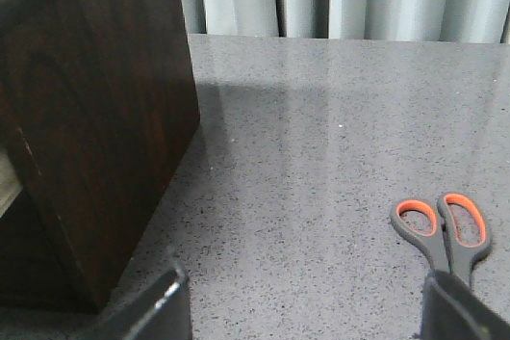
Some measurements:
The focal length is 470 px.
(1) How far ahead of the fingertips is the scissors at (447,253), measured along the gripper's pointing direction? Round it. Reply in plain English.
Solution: The axial distance from the jaws to the scissors at (447,253) is 22cm.
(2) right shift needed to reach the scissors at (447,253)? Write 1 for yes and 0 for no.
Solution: 1
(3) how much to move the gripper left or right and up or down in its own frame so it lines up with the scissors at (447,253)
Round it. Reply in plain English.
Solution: The in-plane displacement from the gripper axis to the scissors at (447,253) amounts to 11cm right and 11cm down.
